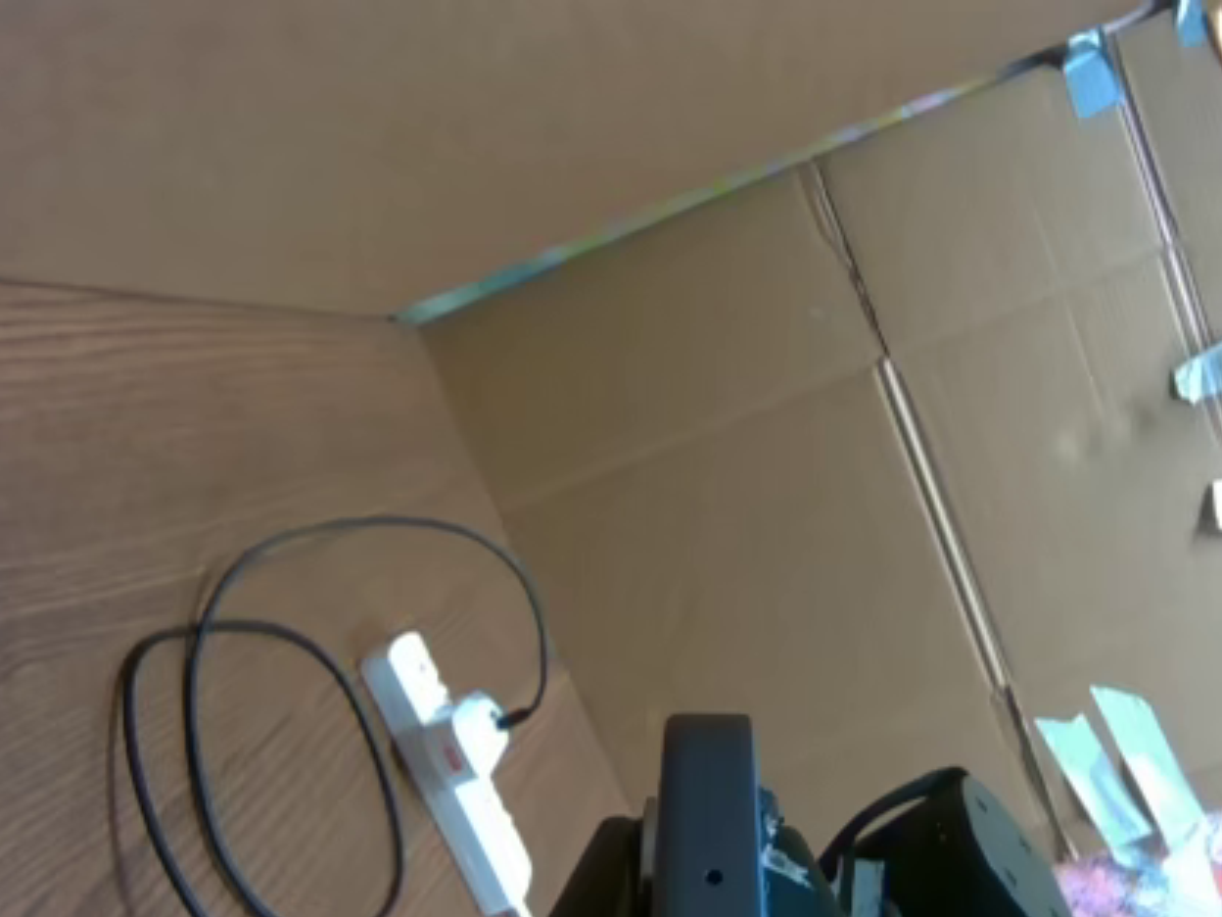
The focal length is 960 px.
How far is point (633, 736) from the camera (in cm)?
106.8
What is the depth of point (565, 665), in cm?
104.6
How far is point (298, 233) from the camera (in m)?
0.58
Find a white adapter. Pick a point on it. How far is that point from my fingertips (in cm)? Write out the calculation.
Where the fingertips would meet: at (706, 869), depth ≈ 9.5 cm
White adapter: at (450, 736), depth ≈ 63.1 cm
Ahead = object depth − fingertip depth = 63.1 − 9.5 = 53.6 cm
Right of the fingertips ≈ -17.4 cm
Down from the fingertips ≈ 10.2 cm
Distance = √(ahead² + right² + down²) = √(53.6² + (-17.4)² + 10.2²) = 57.3 cm
